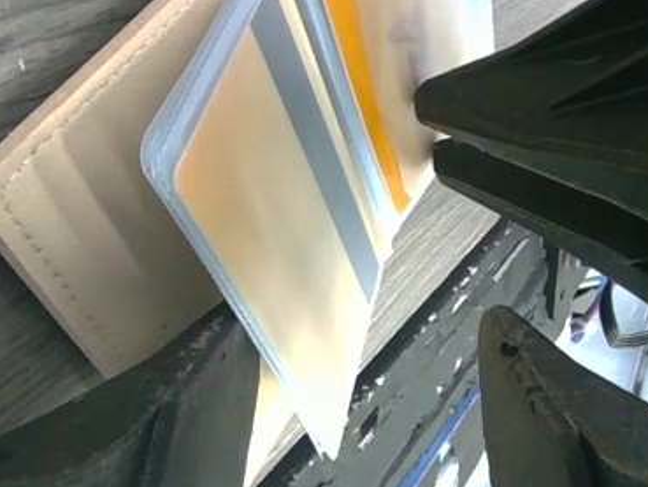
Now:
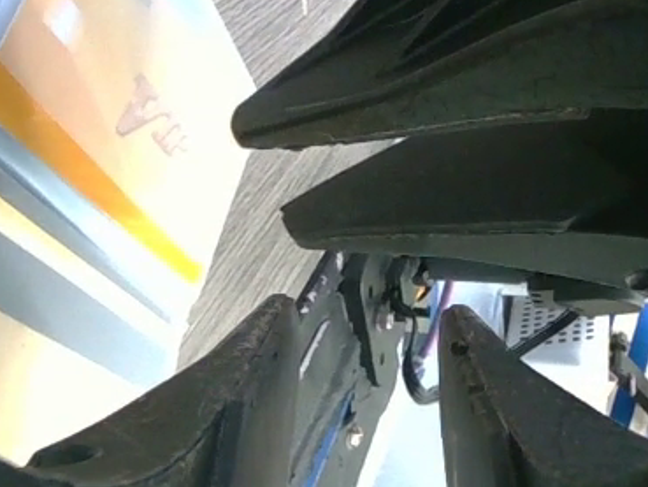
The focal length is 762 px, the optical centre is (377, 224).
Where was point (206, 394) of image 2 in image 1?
on the gripper
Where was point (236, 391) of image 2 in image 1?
on the gripper
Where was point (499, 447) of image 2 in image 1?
on the gripper
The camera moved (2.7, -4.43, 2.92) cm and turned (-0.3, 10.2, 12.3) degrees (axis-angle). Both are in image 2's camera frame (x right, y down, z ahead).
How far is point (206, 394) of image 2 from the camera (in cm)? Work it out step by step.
In image 1: it moves with the camera, so can't triangulate
Depth ≈ 9.3 cm
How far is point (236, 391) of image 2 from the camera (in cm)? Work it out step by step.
In image 1: it moves with the camera, so can't triangulate
Depth ≈ 9.5 cm
